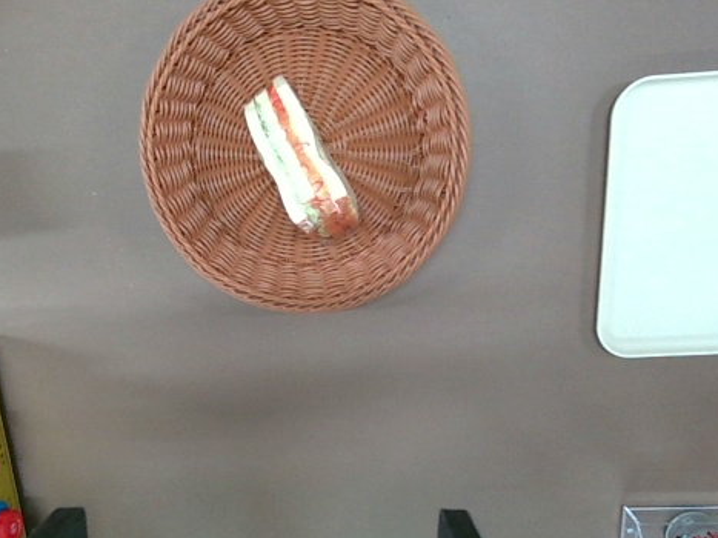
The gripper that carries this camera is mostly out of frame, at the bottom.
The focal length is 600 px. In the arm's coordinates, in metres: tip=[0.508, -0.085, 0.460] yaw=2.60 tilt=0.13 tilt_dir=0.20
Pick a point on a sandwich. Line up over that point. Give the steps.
Sandwich: pixel (300, 157)
Going straight down, the gripper lands at: (338, 270)
Error right in the picture ≈ -0.027 m
Error up in the picture ≈ 0.104 m
Picture right, in the arm's axes = (cos(yaw), sin(yaw)) = (cos(2.60), sin(2.60)) = (-0.857, 0.516)
Picture up, in the arm's axes = (-sin(yaw), cos(yaw)) = (-0.516, -0.857)
Move = error right × picture right + error up × picture up = -0.027 × (-0.857, 0.516) + 0.104 × (-0.516, -0.857) = (-0.031, -0.103) m
Goal = tip + move = (0.508, -0.085) + (-0.031, -0.103) = (0.477, -0.188) m
Distance to move = √((-0.031)² + (-0.103)²) = 0.108 m
Lined up before moving (within 0.02 m)? 0.108 ≥ 0.02, so no
